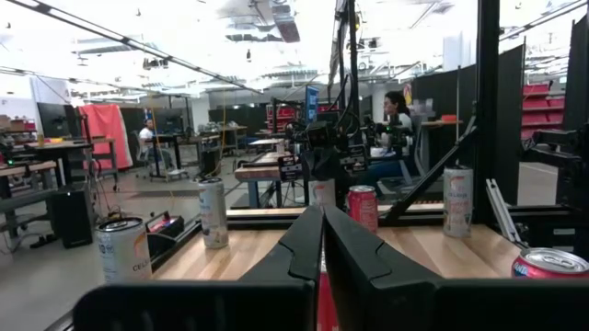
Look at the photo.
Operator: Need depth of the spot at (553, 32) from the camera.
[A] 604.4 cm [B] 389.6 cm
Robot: [B]
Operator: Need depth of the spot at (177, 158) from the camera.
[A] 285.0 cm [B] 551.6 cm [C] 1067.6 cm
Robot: [B]
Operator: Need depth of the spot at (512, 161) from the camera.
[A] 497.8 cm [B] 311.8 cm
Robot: [B]
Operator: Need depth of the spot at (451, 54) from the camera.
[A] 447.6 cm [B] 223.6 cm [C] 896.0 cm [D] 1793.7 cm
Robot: [A]
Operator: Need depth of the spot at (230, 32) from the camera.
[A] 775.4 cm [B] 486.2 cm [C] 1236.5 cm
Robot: [B]
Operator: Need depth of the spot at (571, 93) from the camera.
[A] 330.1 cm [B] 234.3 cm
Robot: [B]
